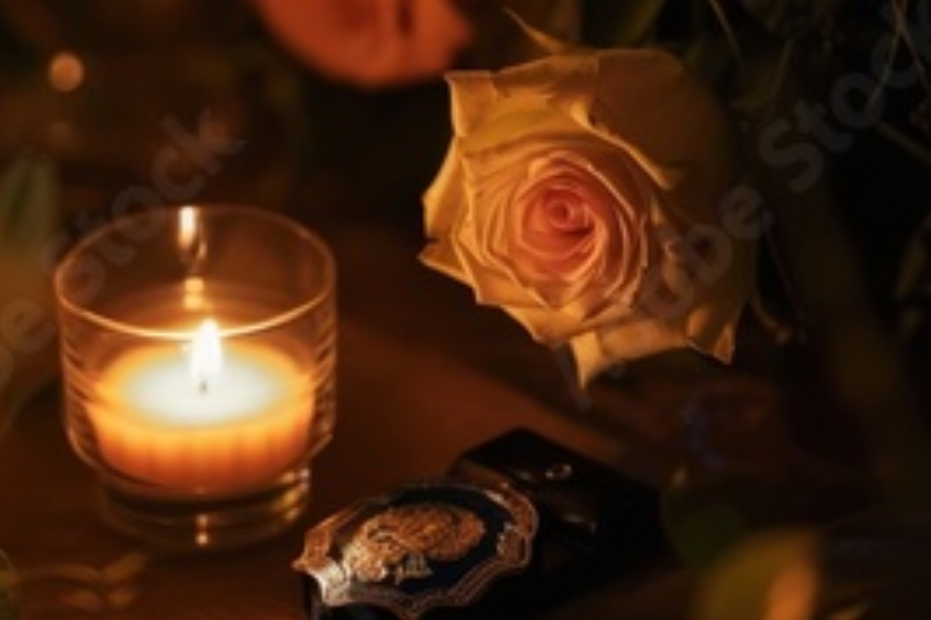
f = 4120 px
Along the camera's viewing axis, the clear glass votive holder is 874 millimetres out.
The peach rose at <596, 204> sits 835 millimetres from the camera.
The actual distance between the clear glass votive holder at <201, 369> and the peach rose at <596, 204> is close to 98 millimetres.
Looking at point <302, 334> and point <400, 110>, the one further back is point <400, 110>.
